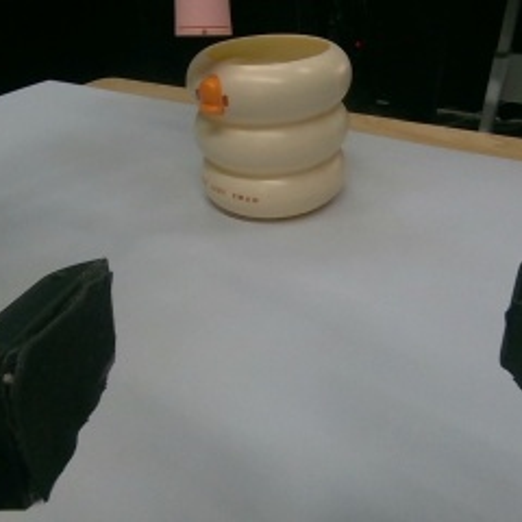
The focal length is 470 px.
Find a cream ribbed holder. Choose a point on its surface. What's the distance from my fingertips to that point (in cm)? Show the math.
Where the fingertips would meet: at (297, 288), depth ≈ 11.2 cm
Cream ribbed holder: at (268, 81), depth ≈ 26.1 cm
Ahead = object depth - fingertip depth = 26.1 - 11.2 = 14.9 cm
Right of the fingertips ≈ -0.4 cm
Down from the fingertips ≈ -10.5 cm
Distance = √(ahead² + right² + down²) = √(14.9² + (-0.4)² + (-10.5)²) = 18.2 cm
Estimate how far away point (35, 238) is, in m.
0.318
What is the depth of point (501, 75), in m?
1.480
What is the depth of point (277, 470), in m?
0.175
